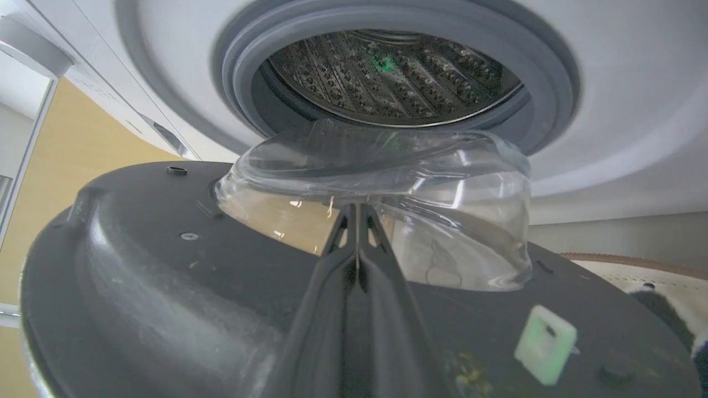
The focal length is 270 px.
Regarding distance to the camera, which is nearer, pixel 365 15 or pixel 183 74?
pixel 365 15

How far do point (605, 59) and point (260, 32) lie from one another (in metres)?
0.21

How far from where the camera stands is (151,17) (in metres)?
0.17

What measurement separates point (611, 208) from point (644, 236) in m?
0.12

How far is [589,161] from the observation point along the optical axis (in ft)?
0.92

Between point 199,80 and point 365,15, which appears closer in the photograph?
point 365,15

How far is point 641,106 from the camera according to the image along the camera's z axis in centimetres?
18.9

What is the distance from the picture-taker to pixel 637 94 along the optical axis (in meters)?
0.18

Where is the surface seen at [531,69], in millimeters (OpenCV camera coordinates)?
(118, -84, 177)

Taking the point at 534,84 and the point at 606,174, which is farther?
the point at 606,174

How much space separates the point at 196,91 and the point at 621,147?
1.337 feet

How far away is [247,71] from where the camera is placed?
212 millimetres

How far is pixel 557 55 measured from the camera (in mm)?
163

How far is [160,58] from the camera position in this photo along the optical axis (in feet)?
0.70

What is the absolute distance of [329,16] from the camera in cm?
15.5

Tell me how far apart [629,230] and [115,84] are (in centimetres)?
73.5

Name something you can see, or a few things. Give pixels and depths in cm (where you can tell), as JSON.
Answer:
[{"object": "washer", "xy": [636, 110], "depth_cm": 19.3}, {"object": "drum", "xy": [388, 72]}, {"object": "glass bowl", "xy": [443, 221]}]

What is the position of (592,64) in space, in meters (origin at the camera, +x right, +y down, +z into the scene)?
(0.149, -0.082, 0.163)
